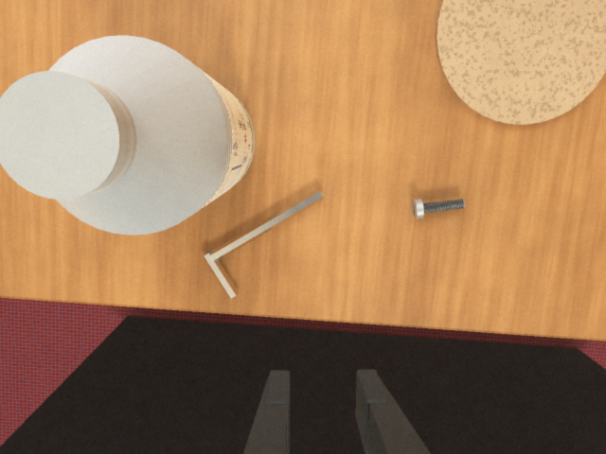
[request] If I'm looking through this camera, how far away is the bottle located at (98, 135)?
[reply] 0.117 m
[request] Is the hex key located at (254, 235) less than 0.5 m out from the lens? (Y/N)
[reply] Y
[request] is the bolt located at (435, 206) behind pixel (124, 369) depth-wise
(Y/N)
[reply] N
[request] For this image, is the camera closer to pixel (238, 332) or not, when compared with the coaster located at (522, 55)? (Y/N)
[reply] N
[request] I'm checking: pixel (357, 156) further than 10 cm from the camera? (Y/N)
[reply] Y
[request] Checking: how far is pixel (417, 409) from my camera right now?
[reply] 0.864 m
